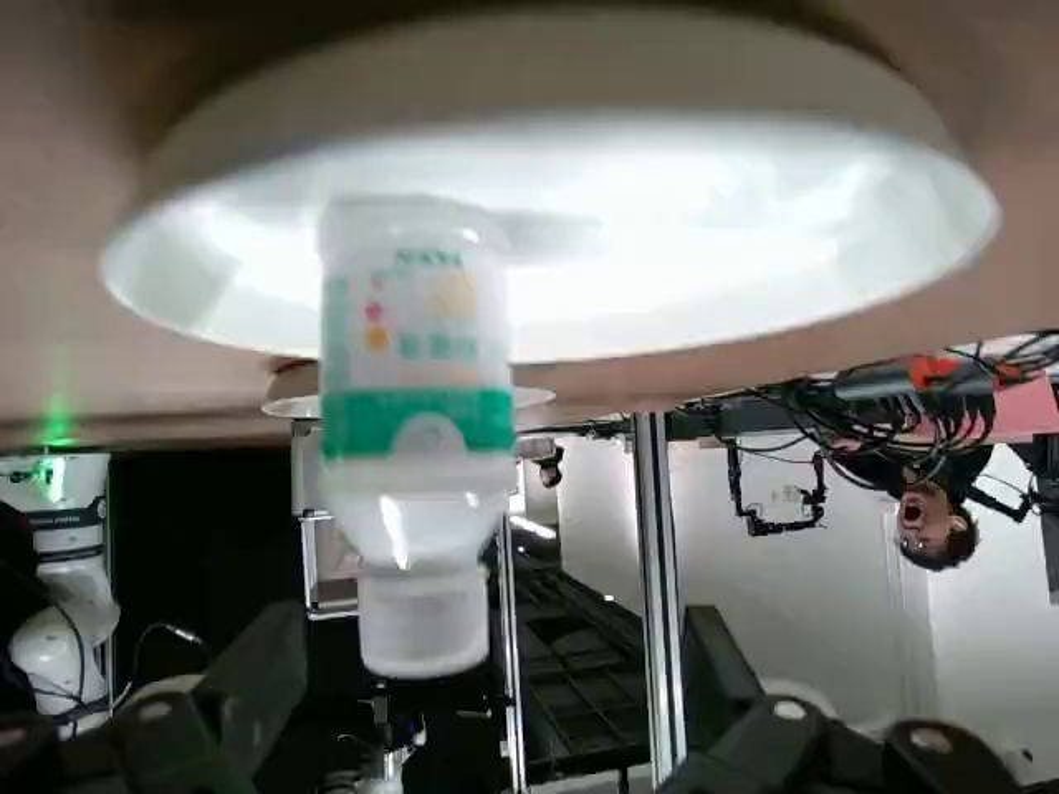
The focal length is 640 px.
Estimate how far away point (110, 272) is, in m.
0.115
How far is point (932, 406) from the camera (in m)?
0.606
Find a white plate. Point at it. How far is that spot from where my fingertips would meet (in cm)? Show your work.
Where the fingertips would meet: at (498, 614), depth ≈ 15.6 cm
White plate: at (697, 177), depth ≈ 13.0 cm
Forward = object depth - fingertip depth = 13.0 - 15.6 = -2.6 cm
Right of the fingertips ≈ 4.2 cm
Down from the fingertips ≈ -9.7 cm
Total distance = sqrt(forward^2 + right^2 + down^2) = sqrt((-2.6)^2 + 4.2^2 + (-9.7)^2) = 10.9 cm
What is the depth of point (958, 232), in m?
0.121
